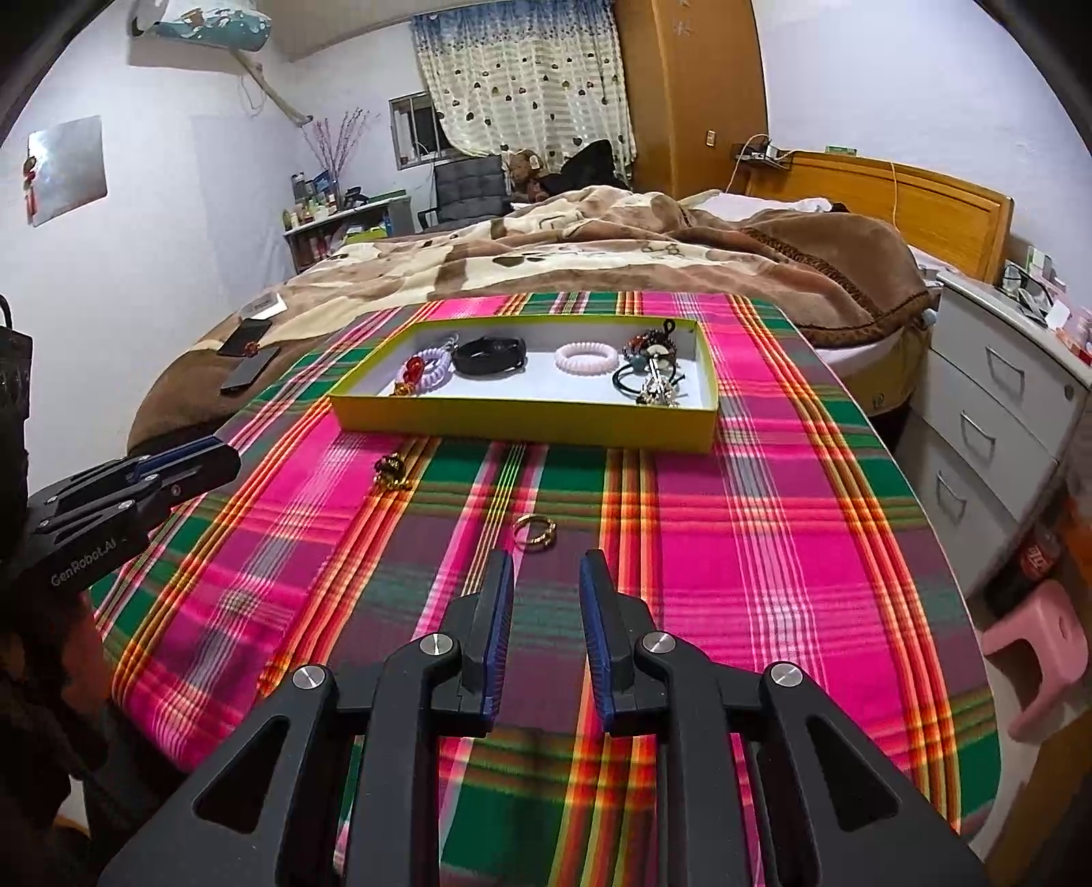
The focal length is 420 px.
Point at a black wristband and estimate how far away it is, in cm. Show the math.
Position in the image: (491, 355)
Opposite edges: (452, 358), (526, 352)
Size in pixels = sqrt((526 - 452)^2 + (358 - 352)^2) = 74 px
Real size: about 6.5 cm
Distance from the camera = focal length * real size / size in pixels = 420 * 6.5 / 74 = 36.9 cm
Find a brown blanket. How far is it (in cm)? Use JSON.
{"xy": [843, 275], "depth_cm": 65.0}
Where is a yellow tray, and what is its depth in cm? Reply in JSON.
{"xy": [540, 404], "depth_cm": 25.4}
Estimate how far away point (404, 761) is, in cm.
4.8
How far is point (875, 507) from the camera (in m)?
0.194
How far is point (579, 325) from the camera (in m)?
0.371
